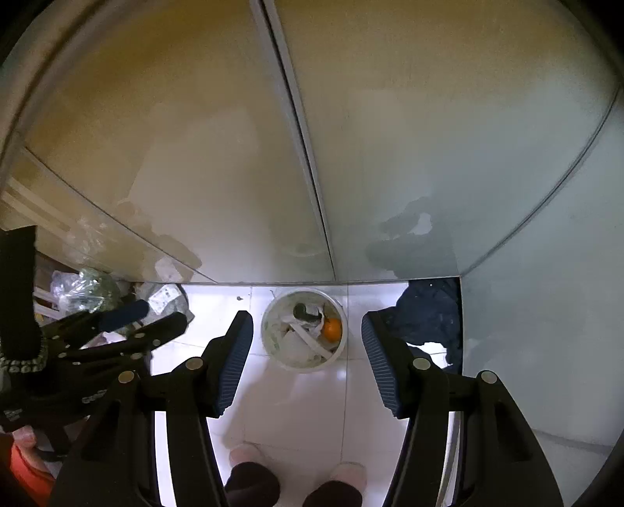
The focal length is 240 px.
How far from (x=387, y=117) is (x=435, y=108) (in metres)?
0.033

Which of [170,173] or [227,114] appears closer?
[227,114]

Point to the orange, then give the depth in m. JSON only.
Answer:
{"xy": [332, 329], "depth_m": 0.521}

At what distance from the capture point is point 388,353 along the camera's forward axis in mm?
80

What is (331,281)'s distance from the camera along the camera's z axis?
55.7cm

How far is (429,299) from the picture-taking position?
0.552 metres

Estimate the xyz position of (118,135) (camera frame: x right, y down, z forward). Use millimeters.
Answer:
(-147, -96, 126)

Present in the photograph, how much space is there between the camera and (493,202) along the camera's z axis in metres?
0.193

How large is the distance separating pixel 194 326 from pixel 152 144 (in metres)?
0.657

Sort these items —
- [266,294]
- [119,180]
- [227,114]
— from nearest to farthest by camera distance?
[227,114]
[119,180]
[266,294]

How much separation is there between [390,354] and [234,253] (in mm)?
339

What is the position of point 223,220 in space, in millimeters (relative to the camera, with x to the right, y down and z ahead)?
(-99, -44, 273)

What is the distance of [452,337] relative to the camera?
20.09 inches

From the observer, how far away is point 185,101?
113mm

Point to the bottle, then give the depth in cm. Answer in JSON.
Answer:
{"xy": [301, 311], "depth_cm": 52.0}

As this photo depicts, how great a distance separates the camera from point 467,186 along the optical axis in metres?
0.178

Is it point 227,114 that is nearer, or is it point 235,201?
point 227,114

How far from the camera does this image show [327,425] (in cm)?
50.7

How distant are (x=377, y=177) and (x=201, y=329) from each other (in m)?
0.683
